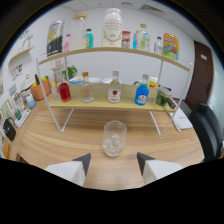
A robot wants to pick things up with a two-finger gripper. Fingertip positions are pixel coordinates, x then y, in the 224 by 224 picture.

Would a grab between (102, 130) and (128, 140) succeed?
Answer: Yes

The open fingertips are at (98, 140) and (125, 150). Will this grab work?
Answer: No

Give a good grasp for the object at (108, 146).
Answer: [[100, 133], [129, 137]]

